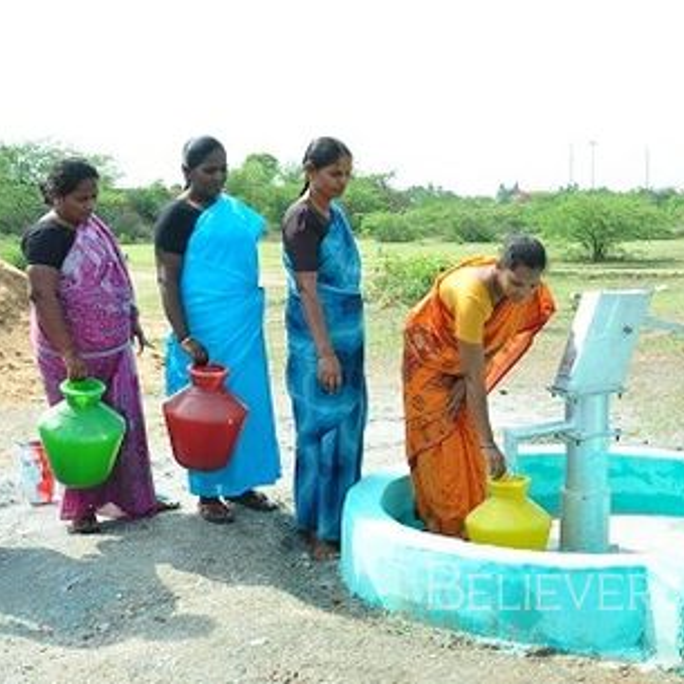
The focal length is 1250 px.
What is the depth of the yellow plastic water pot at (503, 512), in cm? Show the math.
Endpoints: (464, 519), (551, 519)
True size ~ 28.9 cm
Size in the image = 551 - 464 = 87 px
Distance from the camera = focal length * true size / size in the image = 1250 * 28.9 / 87 = 415.2 cm
